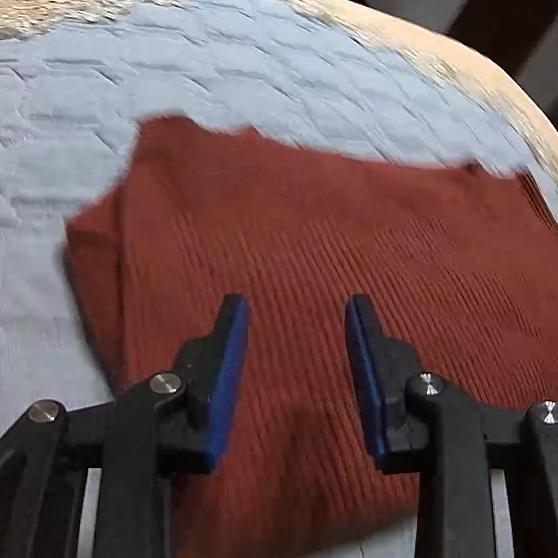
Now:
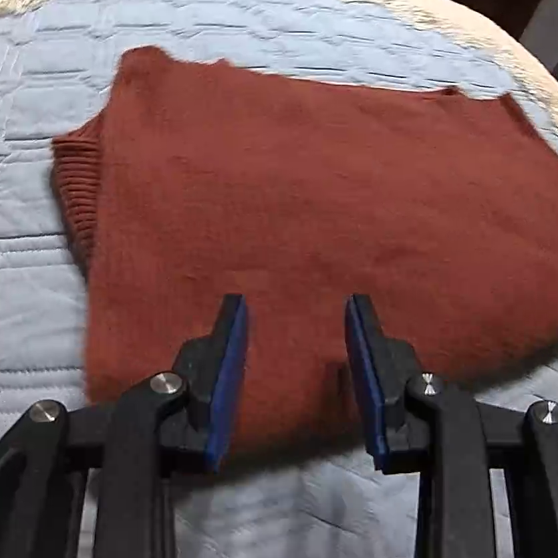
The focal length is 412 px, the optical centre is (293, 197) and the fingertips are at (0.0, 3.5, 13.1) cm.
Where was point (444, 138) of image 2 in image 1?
[461, 223]
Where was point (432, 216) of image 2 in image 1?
[443, 313]
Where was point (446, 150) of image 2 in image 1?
[462, 237]
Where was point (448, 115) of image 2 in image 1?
[466, 196]
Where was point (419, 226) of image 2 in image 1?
[429, 323]
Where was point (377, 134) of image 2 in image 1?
[398, 219]
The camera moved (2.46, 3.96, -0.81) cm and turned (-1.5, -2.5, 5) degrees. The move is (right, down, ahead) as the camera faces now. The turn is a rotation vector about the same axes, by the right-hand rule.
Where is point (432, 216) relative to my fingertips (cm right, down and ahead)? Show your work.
Match in image 1: (443, 313)
Lens distortion: too large to triangulate
Depth by eye: about 19.0 cm
Right of the camera: about 6.7 cm
Down from the camera: about 0.9 cm
Offset = (right, down, depth) - fingertips = (6.7, 0.9, 19.0) - (0.0, 3.5, 13.1) = (6.7, -2.6, 5.9) cm
Is that point where the fingertips would close? no
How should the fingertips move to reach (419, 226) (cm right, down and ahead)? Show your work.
Match in image 1: (429, 323)
Lens distortion: too large to triangulate
Depth by eye: about 18.2 cm
Right of the camera: about 5.8 cm
Down from the camera: about 1.3 cm
Offset = (right, down, depth) - fingertips = (5.8, 1.3, 18.2) - (0.0, 3.5, 13.1) = (5.8, -2.2, 5.1) cm
Is that point where the fingertips would close? no
